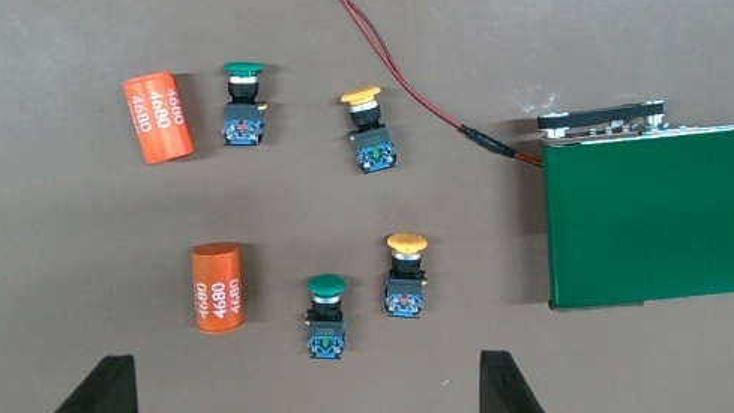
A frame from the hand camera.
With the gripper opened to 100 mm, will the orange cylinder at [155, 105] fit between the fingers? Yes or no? Yes.
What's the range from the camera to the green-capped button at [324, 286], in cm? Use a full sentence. From the lens, the green-capped button at [324, 286] is about 57.0 cm away.
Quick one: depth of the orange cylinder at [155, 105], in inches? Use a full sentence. The orange cylinder at [155, 105] sits 21.2 in from the camera.
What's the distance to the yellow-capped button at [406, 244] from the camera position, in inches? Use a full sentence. In camera coordinates, the yellow-capped button at [406, 244] has a depth of 22.2 in.
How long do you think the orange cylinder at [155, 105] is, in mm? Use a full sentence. The longest side of the orange cylinder at [155, 105] is approximately 80 mm.
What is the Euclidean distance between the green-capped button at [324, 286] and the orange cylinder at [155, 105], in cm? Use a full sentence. A string stretched from the green-capped button at [324, 286] to the orange cylinder at [155, 105] would measure 23.6 cm.
